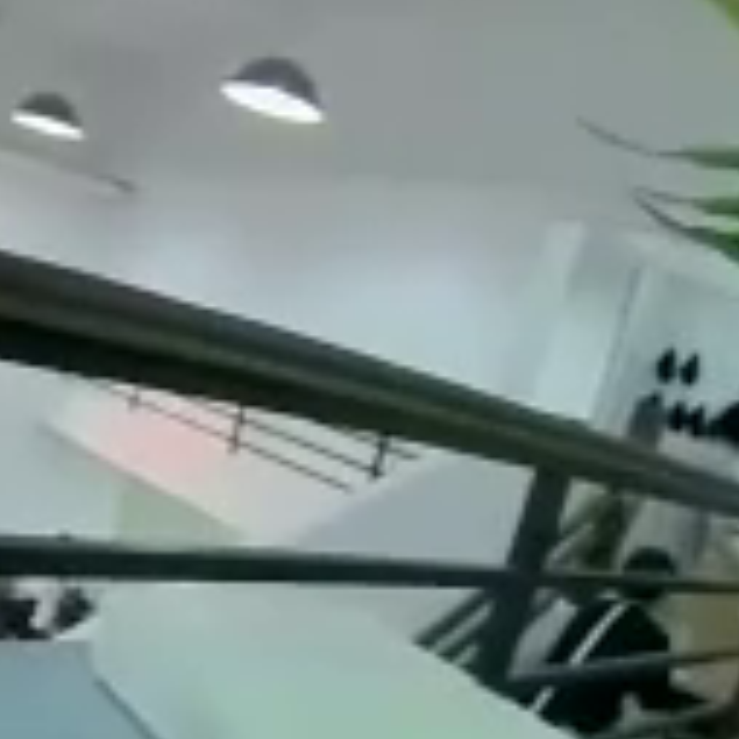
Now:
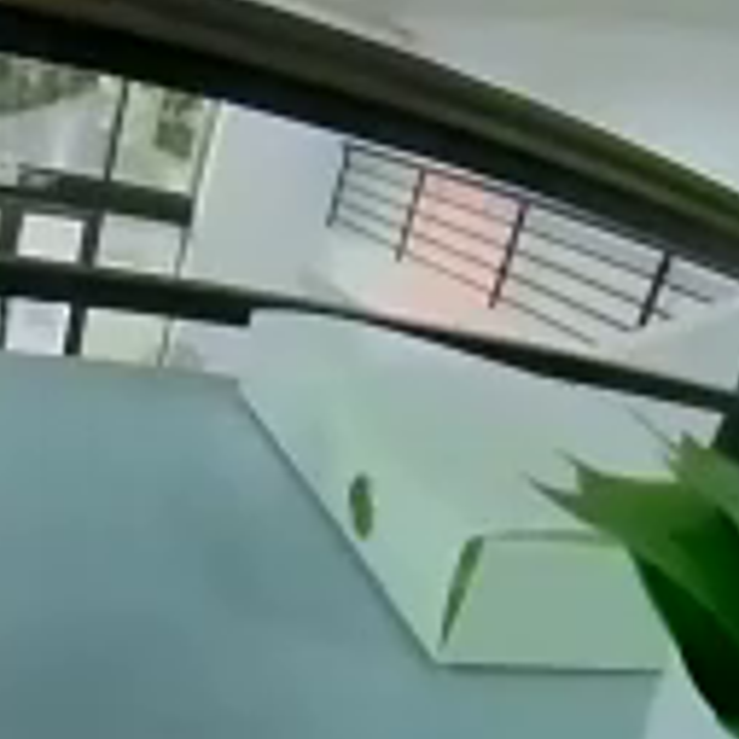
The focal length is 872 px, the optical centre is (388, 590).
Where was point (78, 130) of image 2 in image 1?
out of view
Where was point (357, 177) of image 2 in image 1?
hidden
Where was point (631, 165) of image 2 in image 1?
[409, 391]
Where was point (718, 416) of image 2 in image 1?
[481, 593]
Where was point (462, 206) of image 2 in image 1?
hidden
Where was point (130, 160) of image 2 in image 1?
out of view
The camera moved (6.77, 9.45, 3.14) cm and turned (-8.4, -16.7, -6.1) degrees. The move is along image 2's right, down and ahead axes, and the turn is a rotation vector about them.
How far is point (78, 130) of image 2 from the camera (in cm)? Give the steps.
Match in image 1: out of view, so can't triangulate
Estimated depth ≈ 643.2 cm
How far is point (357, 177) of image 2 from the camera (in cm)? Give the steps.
Match in image 1: hidden, so can't triangulate
Estimated depth ≈ 679.6 cm
